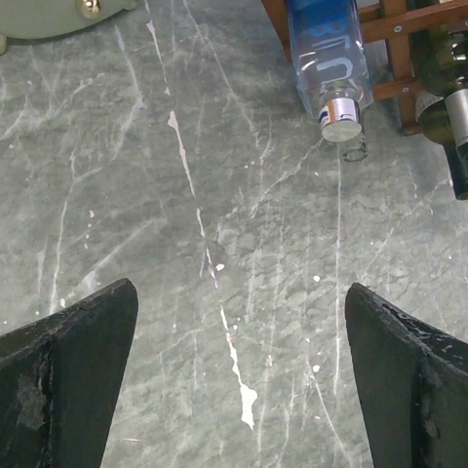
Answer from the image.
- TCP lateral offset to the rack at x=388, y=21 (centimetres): right by 13.0
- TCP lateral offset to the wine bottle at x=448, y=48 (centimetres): right by 19.7
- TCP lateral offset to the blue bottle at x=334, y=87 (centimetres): right by 6.7
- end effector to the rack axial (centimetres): 33.9
